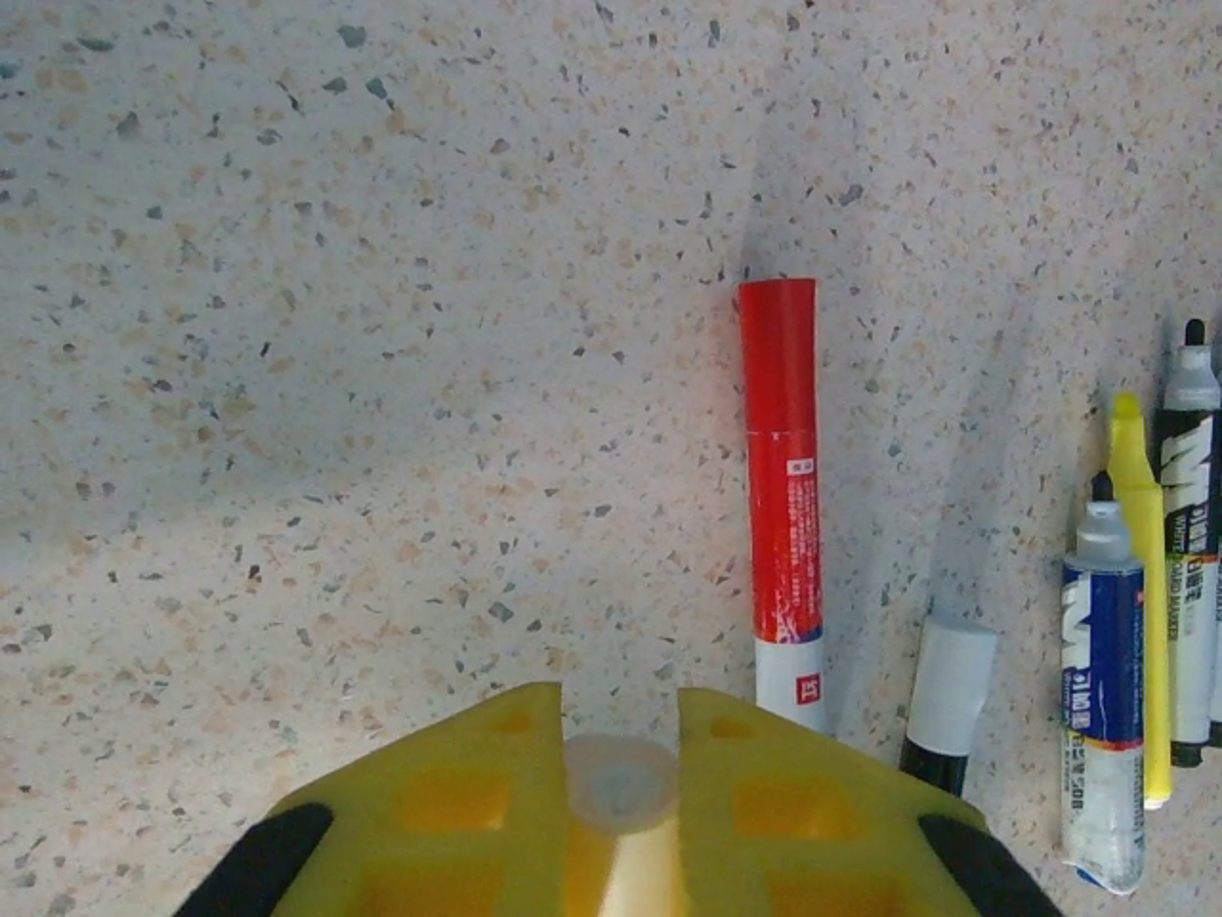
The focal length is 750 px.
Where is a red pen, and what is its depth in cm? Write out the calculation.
Position in the image: (781, 488)
Edges: (749, 504), (818, 503)
Span in the image = √((818 - 749)² + (504 - 503)²) = 69 px
Real span ≈ 1.4 cm
Depth = focal length · real span / span in the image = 750 · 1.4 / 69 = 15.2 cm
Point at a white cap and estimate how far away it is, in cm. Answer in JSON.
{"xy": [621, 789], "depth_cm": 8.8}
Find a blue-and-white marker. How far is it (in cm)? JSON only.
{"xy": [1104, 688], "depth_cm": 19.9}
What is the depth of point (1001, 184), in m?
0.188
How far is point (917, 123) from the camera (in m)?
0.175
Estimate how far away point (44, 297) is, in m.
0.111
